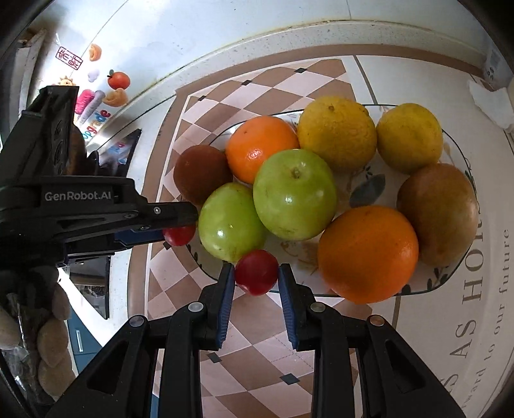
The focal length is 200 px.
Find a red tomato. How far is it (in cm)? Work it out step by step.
Location: (256, 272)
Edges: (241, 288), (273, 256)
Size in pixels = sqrt((273 - 241)^2 + (288 - 256)^2) = 45 px
Real size ≈ 2.8 cm
Depth = focal length * real size / size in pixels = 200 * 2.8 / 45 = 12.4 cm
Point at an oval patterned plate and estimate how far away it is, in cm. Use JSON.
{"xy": [375, 185], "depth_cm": 14.1}
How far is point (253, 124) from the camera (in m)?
0.146
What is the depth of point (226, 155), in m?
0.159
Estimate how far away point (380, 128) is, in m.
0.109
